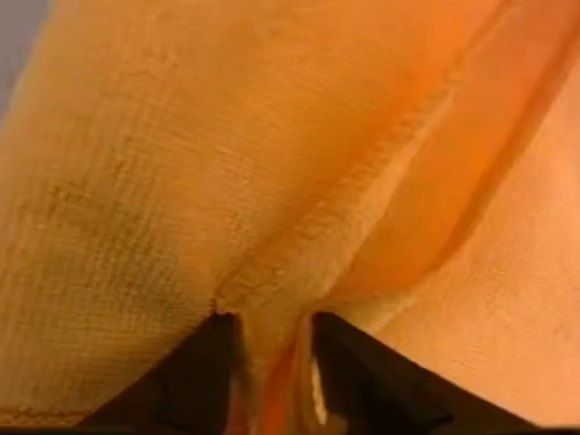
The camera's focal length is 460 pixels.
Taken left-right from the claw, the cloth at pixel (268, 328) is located 3 mm left.
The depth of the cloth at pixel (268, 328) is 112 mm.
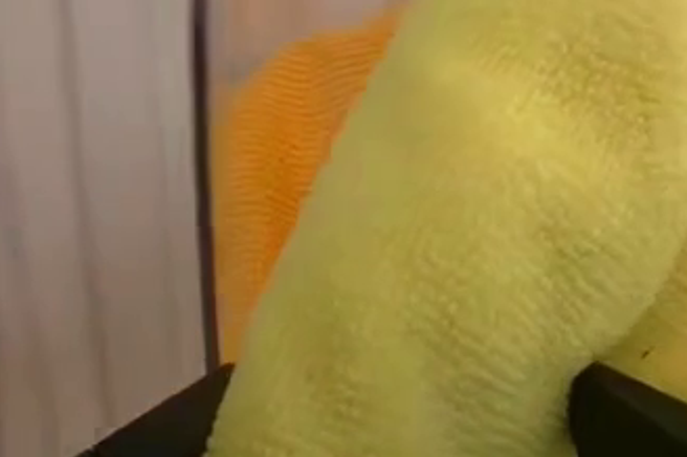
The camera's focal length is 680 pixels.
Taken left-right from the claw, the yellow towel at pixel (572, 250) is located 19 mm right.
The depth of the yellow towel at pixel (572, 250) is 93 mm.
